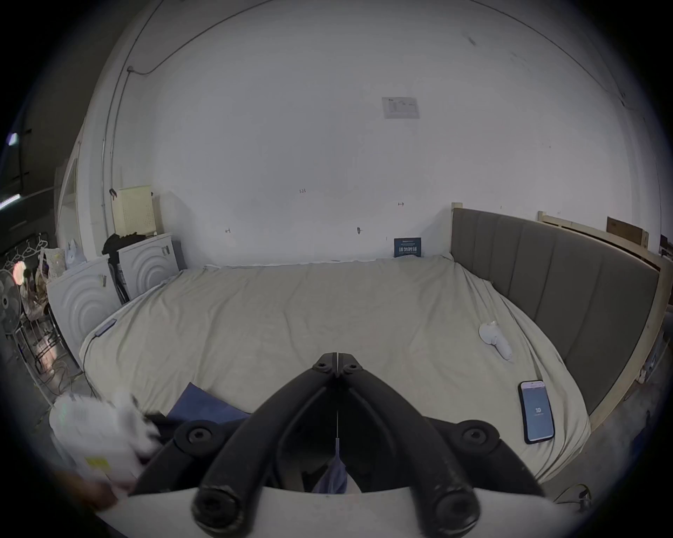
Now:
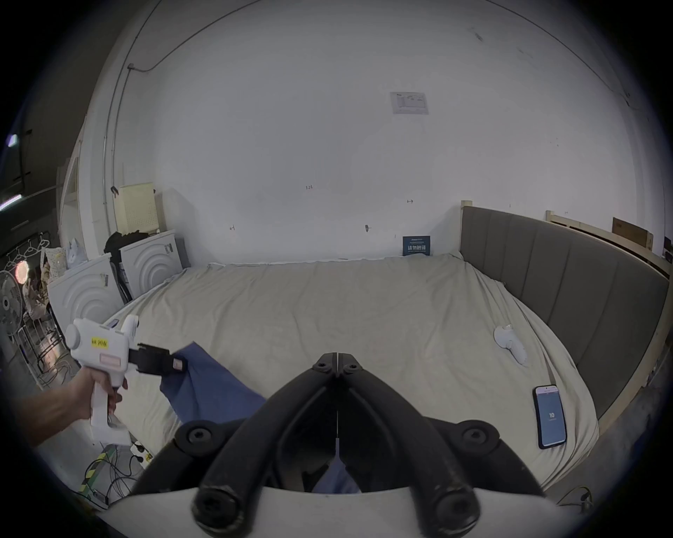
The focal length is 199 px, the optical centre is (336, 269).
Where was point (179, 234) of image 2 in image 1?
[176, 236]
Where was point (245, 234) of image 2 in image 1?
[240, 237]
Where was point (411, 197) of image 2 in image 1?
[402, 200]
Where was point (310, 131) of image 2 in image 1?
[304, 136]
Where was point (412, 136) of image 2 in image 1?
[403, 140]
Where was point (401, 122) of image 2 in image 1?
[392, 126]
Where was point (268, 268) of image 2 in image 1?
[262, 270]
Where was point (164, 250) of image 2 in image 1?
[161, 252]
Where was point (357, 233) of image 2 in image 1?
[349, 236]
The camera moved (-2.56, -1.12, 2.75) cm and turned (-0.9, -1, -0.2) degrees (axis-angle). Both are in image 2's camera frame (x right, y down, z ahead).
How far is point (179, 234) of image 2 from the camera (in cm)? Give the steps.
In image 1: (176, 236)
Lens distortion: too large to triangulate
Depth ≈ 146.6 cm
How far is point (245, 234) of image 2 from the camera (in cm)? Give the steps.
In image 1: (240, 237)
Lens distortion: too large to triangulate
Depth ≈ 135.6 cm
